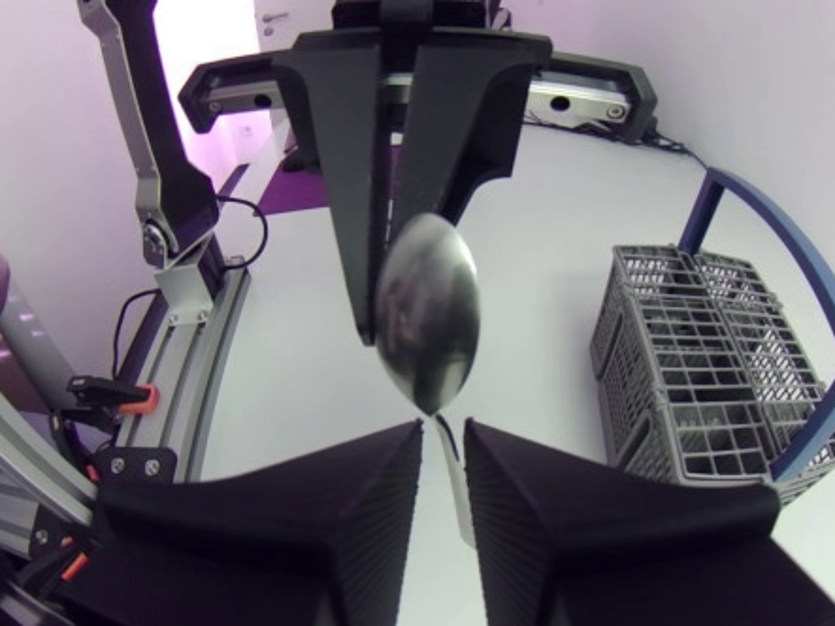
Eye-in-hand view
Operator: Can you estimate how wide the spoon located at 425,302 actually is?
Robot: The estimated width of the spoon located at 425,302 is 2.0 cm.
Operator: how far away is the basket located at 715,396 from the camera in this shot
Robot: Seen from the camera, the basket located at 715,396 lies at a depth of 23.1 cm.
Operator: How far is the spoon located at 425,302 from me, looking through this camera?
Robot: The depth at the spoon located at 425,302 is 7.6 cm.
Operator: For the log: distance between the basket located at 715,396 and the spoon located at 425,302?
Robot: Measured point to point, the basket located at 715,396 and the spoon located at 425,302 are 23.8 cm apart.
